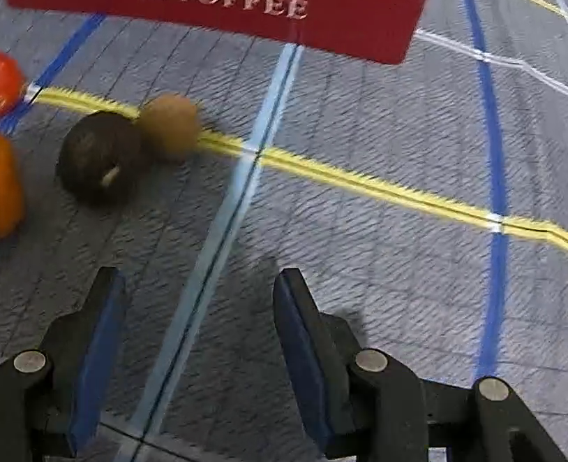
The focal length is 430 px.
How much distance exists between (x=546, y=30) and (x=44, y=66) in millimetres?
326

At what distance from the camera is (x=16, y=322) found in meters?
0.122

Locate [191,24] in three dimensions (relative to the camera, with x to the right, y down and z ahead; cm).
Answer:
(-4.4, -10.2, 19.2)

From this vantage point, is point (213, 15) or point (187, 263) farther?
point (213, 15)

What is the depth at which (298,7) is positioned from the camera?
0.577ft

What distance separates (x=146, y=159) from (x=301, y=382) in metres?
0.089

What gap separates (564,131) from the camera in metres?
0.198

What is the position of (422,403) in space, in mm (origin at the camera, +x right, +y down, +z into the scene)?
(27, 32, 73)

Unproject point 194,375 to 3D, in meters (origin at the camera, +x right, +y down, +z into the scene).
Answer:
(-0.026, 0.045, 0.126)

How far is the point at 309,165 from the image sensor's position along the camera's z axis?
165 millimetres

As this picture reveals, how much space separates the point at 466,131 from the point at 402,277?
0.083m

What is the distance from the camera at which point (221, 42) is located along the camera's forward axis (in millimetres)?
190

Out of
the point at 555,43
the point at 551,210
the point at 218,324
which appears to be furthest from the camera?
the point at 555,43

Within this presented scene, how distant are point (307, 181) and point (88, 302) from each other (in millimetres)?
94

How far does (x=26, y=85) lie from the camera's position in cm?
16.3

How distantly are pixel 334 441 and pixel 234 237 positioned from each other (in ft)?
0.291

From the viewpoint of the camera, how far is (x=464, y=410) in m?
0.077

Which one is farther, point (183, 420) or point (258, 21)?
point (258, 21)

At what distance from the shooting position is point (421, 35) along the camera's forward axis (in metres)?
0.214

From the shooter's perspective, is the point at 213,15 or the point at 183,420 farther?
the point at 213,15

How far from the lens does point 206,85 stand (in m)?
0.175

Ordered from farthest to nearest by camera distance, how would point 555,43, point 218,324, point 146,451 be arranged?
point 555,43 → point 218,324 → point 146,451

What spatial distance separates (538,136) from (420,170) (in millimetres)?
82
